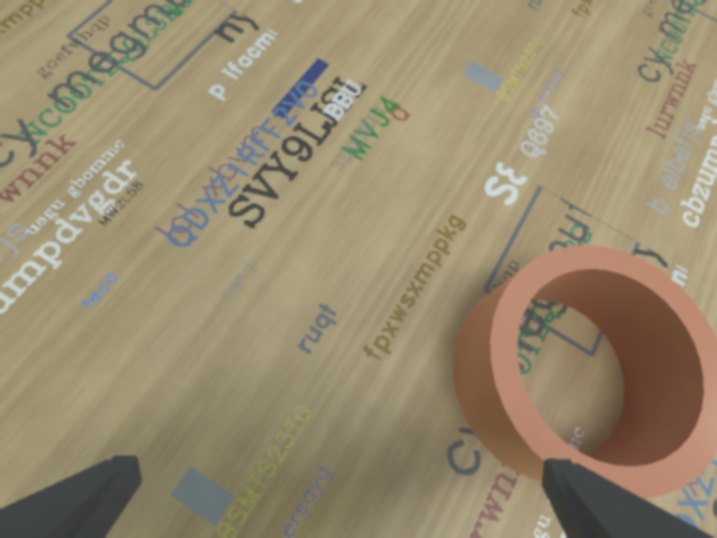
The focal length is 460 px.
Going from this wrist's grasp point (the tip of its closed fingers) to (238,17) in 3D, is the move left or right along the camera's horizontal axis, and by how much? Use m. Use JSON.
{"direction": "left", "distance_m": 0.067}

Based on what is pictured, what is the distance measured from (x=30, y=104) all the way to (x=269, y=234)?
0.481 ft

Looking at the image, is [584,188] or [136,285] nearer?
[136,285]

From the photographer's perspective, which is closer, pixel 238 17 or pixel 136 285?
pixel 136 285

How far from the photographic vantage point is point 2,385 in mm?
196

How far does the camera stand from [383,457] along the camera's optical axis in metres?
0.203

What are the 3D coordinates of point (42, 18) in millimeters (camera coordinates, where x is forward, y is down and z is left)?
(261, -143, 180)

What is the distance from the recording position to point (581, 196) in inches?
10.23

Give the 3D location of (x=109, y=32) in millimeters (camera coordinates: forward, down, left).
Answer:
(263, -135, 143)

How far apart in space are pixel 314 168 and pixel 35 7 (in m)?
0.189

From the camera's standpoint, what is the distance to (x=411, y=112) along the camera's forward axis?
0.267m

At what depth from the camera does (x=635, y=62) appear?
0.982ft

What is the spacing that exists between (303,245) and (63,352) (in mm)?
117

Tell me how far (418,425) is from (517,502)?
0.177 ft

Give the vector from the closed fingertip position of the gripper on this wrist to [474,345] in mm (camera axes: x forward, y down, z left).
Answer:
(71, -22, -54)

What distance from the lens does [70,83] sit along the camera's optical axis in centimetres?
24.9

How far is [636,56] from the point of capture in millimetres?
301

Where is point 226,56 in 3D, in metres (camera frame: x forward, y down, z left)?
(0.266, -0.123, 0.077)

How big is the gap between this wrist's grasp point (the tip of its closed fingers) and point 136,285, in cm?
14.5

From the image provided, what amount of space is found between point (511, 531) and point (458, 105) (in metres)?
0.223

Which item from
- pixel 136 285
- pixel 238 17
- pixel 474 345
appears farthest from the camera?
pixel 238 17

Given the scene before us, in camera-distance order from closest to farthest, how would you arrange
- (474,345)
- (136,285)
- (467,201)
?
(474,345)
(136,285)
(467,201)

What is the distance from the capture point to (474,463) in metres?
0.206

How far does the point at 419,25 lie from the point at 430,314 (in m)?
0.187

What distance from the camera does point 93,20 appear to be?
0.265 metres
